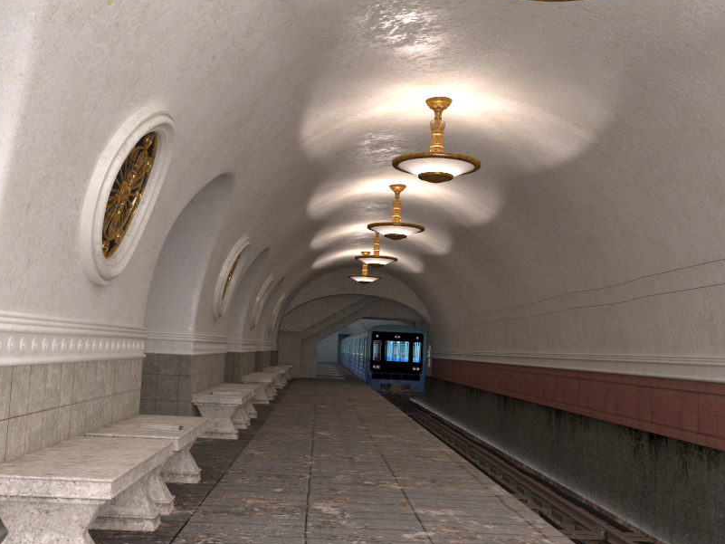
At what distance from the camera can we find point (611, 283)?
10935 millimetres

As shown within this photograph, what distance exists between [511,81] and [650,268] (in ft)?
9.78

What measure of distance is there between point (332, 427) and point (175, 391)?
2.86 metres

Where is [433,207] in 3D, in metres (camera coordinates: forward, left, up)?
(15.41, -1.35, 1.23)

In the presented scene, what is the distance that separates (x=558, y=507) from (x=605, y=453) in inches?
43.0

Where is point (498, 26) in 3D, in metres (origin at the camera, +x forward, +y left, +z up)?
(7.08, -1.19, 2.15)

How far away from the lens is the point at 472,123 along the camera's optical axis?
9.94 metres

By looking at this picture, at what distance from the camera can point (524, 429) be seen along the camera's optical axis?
16125mm

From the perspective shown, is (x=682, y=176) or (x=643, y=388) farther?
(x=643, y=388)

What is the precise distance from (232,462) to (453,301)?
15524 millimetres

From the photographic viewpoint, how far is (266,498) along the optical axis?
5.91m

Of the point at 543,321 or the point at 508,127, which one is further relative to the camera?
the point at 543,321

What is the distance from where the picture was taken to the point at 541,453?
14828 mm

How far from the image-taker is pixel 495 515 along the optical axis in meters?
5.70

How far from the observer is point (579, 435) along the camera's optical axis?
12.8 m

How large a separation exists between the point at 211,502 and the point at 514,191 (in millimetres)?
7703

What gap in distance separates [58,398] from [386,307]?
1033 inches

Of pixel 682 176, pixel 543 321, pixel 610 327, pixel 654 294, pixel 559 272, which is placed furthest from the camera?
pixel 543 321

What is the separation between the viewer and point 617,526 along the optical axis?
10352 millimetres

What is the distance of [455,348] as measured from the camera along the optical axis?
24.1 m

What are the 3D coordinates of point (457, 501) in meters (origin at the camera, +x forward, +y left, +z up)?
(6.16, -0.73, -1.77)

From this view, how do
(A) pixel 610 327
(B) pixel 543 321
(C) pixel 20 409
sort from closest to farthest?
(C) pixel 20 409 < (A) pixel 610 327 < (B) pixel 543 321

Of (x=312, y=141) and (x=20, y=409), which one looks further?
(x=312, y=141)
